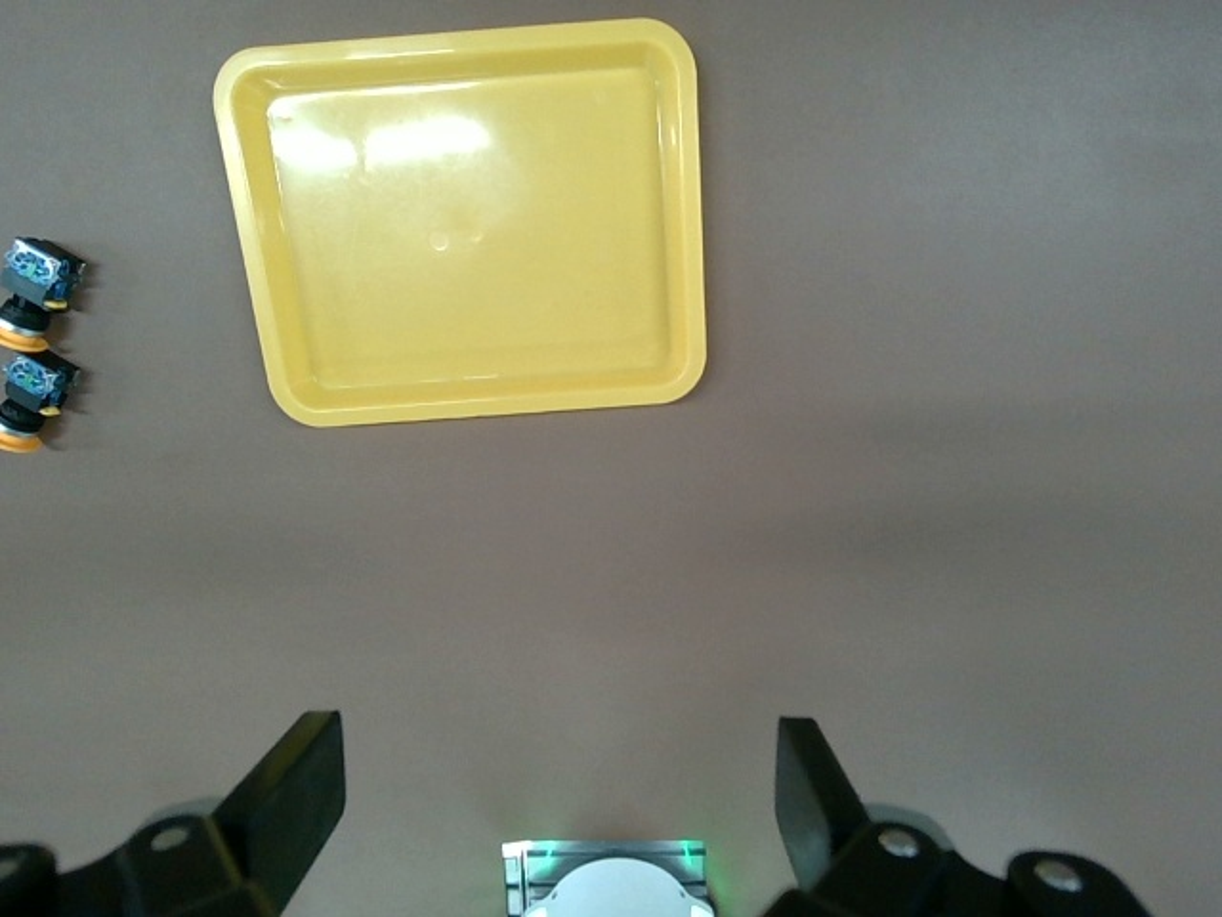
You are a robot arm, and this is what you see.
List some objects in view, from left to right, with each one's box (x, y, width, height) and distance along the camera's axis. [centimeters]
1. small blue black toy: [0, 237, 86, 116], 53.7 cm
2. yellow plastic tray: [214, 19, 491, 407], 55.3 cm

